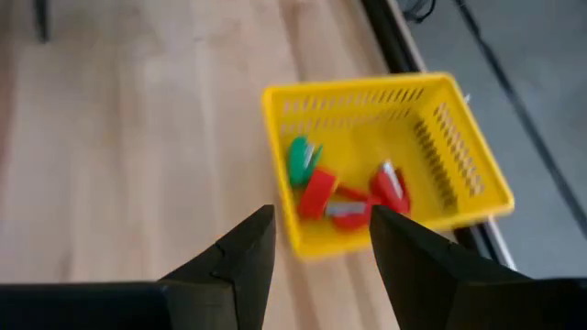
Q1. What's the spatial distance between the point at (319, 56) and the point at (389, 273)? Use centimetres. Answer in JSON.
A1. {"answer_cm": 25.5}

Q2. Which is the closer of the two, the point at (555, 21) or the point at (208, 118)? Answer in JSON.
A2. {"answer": "point at (208, 118)"}

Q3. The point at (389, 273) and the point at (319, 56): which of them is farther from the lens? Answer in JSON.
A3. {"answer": "point at (319, 56)"}

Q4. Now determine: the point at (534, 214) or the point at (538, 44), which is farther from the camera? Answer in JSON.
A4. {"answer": "point at (538, 44)"}

